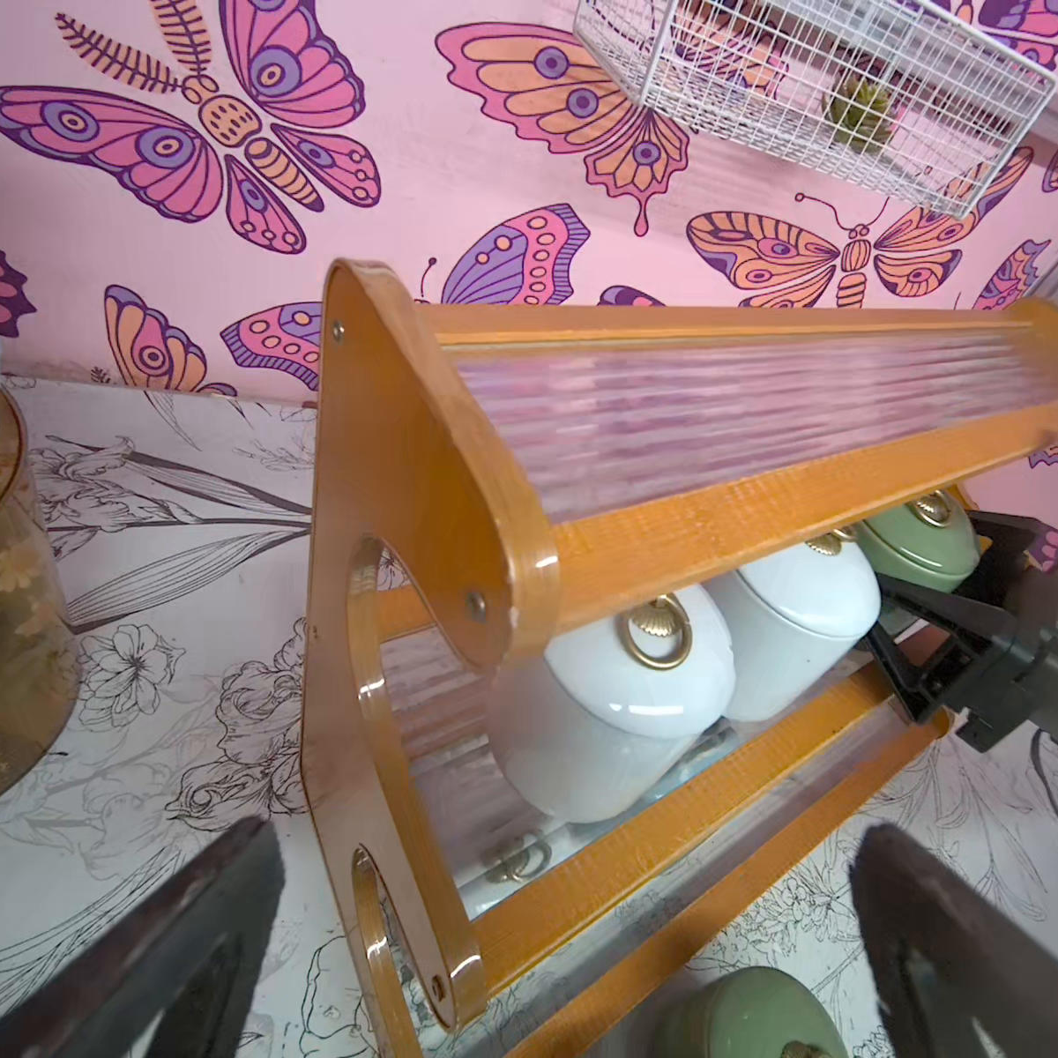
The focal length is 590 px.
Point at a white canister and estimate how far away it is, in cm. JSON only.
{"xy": [595, 714], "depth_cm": 18.0}
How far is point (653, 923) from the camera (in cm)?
36.4
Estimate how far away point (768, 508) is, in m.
0.160
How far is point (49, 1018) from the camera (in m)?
0.058
